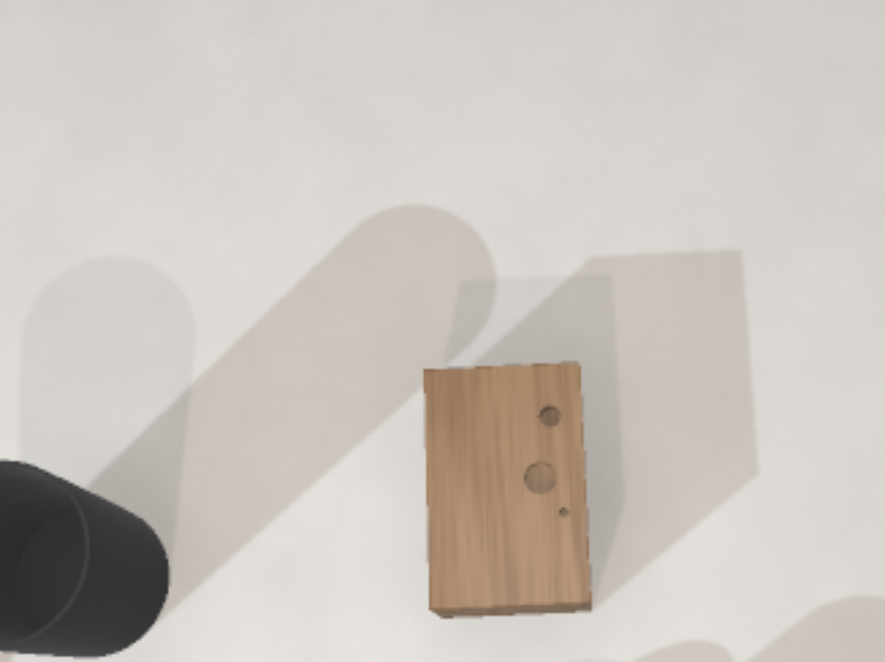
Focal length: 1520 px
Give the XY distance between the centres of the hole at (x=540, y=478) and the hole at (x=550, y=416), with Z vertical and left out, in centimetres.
3 centimeters
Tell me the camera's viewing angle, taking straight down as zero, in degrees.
15°
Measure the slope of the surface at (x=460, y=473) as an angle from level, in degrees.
0°
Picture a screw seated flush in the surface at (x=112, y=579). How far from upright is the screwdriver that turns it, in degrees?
89°
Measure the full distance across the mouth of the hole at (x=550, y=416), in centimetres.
1 centimeter
